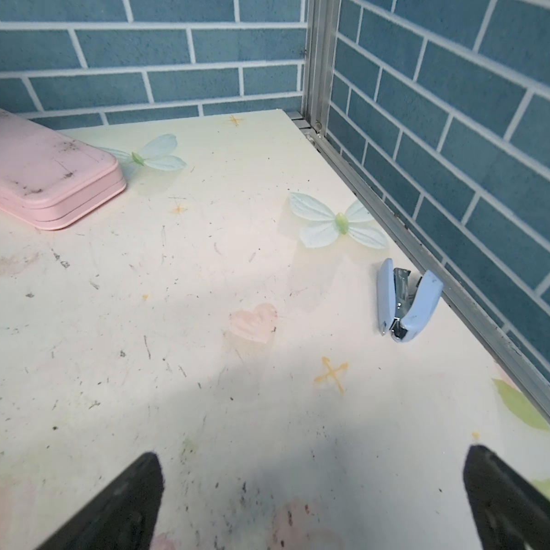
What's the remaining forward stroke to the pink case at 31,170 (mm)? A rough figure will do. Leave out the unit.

225

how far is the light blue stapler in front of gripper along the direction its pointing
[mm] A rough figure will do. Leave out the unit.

137

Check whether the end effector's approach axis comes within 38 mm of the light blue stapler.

no

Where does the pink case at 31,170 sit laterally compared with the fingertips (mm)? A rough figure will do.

238 to the left

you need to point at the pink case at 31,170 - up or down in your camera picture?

up

